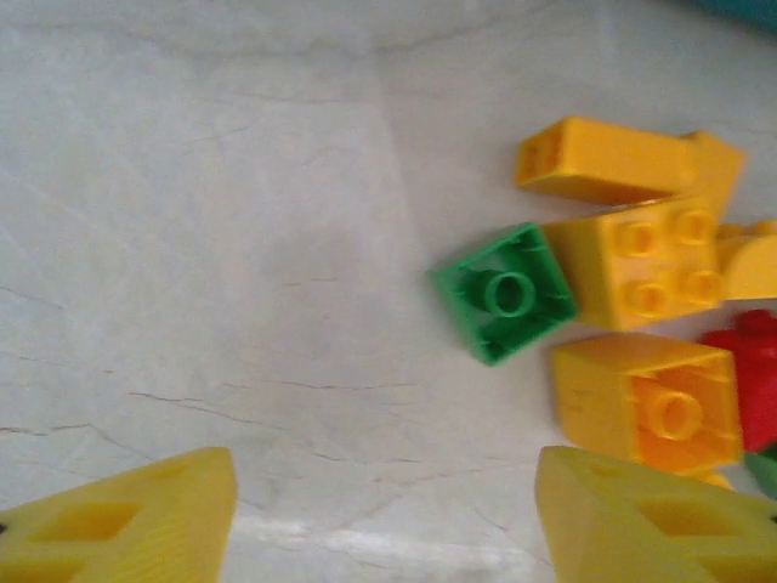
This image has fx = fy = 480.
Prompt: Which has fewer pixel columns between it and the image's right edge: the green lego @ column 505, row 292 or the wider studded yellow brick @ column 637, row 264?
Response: the wider studded yellow brick

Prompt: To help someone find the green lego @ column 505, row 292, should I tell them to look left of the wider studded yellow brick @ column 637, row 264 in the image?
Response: yes

